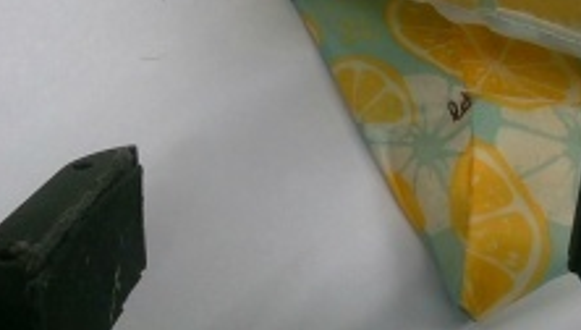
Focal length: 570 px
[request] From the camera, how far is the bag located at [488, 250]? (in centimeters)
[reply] 12.3
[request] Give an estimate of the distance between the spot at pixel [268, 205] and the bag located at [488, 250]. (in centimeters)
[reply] 5.4
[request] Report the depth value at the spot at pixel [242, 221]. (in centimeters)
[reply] 14.3
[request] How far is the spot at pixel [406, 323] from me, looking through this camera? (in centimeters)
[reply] 13.3
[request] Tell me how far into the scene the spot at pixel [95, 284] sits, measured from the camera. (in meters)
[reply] 0.080
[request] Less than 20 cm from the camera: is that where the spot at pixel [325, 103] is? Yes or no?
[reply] yes
